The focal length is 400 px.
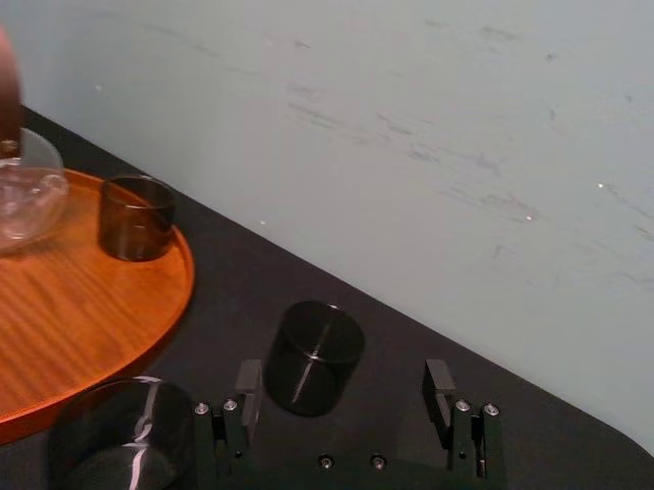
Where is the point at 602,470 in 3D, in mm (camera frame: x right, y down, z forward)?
(251, 202, 367)

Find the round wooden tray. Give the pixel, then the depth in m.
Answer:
[93, 307], 0.318 m

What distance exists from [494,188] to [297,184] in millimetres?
222

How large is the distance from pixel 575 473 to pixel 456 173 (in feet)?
0.977

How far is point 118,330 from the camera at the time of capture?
307mm

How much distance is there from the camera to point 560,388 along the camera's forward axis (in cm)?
45.1

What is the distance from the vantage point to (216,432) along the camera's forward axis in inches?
5.78

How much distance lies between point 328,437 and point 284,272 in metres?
0.211

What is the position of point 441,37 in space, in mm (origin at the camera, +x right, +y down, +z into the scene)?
(108, -206, 383)

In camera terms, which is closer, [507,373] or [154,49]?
[507,373]

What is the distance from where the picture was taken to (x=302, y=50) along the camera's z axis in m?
0.437

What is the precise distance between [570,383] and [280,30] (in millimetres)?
507

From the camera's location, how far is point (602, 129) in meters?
0.360

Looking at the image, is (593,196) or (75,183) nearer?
(593,196)

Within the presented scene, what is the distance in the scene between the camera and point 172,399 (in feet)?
0.724

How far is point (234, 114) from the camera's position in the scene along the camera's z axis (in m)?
0.493

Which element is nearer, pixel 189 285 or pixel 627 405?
pixel 189 285

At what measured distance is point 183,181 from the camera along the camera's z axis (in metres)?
0.553
